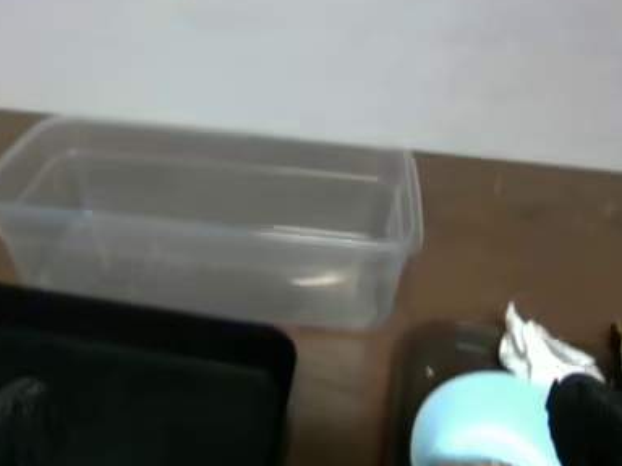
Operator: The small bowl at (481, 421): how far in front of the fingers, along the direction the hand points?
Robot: 17.3 centimetres from the fingertips.
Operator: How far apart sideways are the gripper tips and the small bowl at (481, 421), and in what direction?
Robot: I'd say 11.4 centimetres right.
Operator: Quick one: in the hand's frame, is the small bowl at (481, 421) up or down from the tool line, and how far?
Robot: Move the gripper 19.2 centimetres down.
